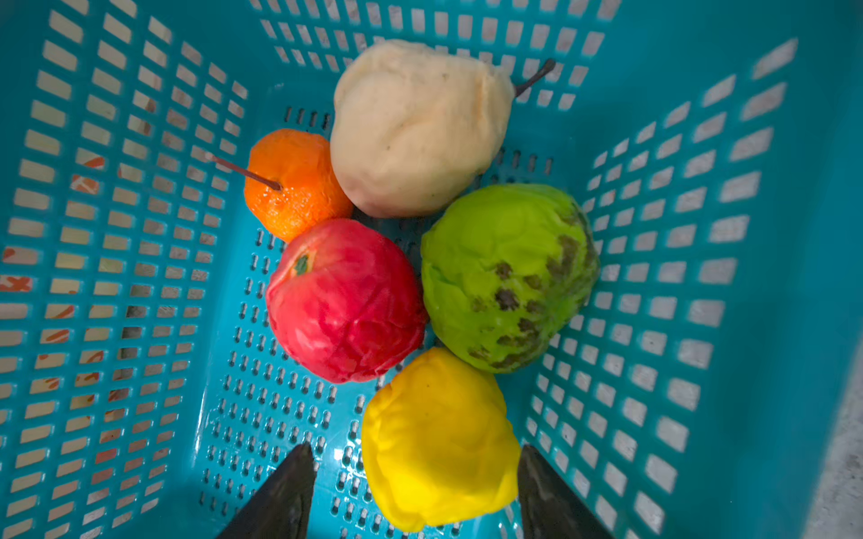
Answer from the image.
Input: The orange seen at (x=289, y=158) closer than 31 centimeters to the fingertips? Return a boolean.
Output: true
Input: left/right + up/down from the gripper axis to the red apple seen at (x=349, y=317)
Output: left: 2.4 centimeters, up: 2.8 centimeters
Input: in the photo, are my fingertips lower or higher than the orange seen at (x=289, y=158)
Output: lower
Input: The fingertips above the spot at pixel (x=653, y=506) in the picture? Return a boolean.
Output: true
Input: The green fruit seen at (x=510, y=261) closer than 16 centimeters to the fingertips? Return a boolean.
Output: true
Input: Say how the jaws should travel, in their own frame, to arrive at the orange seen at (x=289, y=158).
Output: left: 5.9 centimeters, up: 7.4 centimeters, forward: 9.3 centimeters
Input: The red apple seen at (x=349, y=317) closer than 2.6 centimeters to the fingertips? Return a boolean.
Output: false
